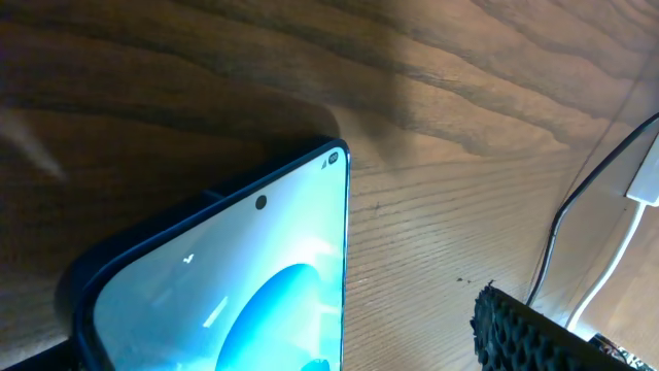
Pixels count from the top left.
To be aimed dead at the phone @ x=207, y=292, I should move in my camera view up.
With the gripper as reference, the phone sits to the left.
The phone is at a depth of 0.081m.
